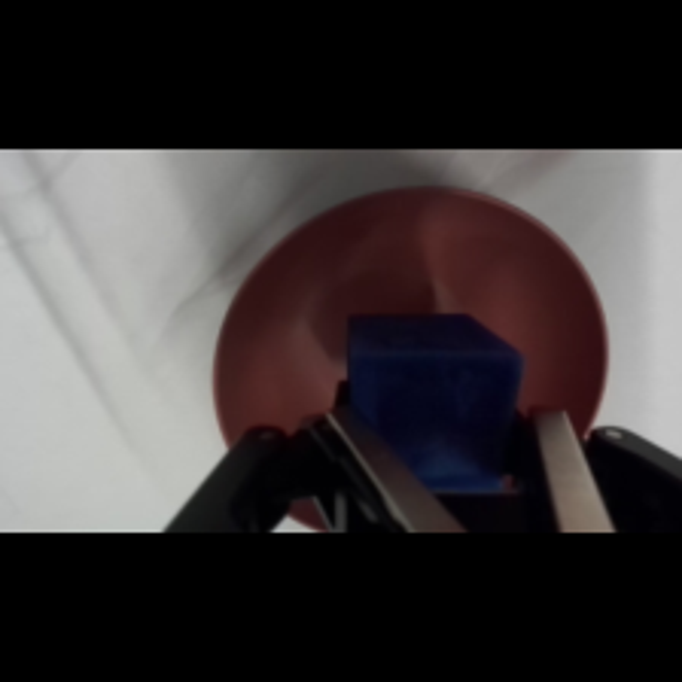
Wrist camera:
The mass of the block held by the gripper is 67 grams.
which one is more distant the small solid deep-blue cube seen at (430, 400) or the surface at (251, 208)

The surface at (251, 208).

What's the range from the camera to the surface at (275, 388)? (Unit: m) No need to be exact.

0.20m.

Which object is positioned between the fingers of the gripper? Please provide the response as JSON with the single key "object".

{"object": "cube"}

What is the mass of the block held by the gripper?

The mass of the block held by the gripper is 67 grams.

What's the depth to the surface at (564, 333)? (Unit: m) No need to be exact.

0.18m.

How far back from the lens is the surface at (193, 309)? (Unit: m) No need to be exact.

0.21m.

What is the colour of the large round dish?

The large round dish is reddish-brown.

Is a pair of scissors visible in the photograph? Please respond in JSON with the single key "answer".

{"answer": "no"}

